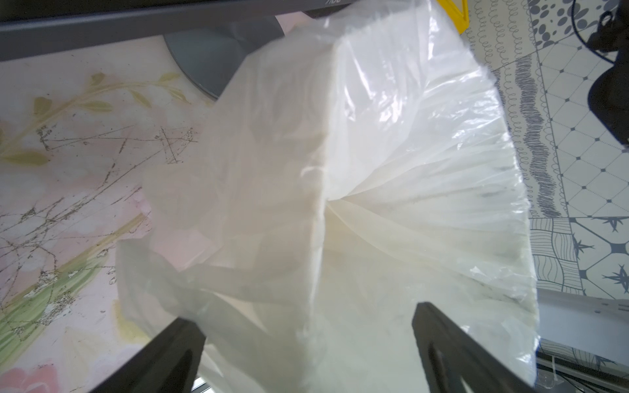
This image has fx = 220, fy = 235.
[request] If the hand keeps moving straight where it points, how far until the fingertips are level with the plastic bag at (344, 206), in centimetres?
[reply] It's 17.9 centimetres.
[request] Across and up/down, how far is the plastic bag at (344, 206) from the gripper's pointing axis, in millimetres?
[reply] It's 42 millimetres to the right and 54 millimetres down.
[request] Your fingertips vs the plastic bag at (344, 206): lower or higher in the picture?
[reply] In the picture, the fingertips appear lower than the plastic bag at (344, 206).
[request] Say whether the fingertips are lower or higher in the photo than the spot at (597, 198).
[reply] The fingertips are lower in the photo.
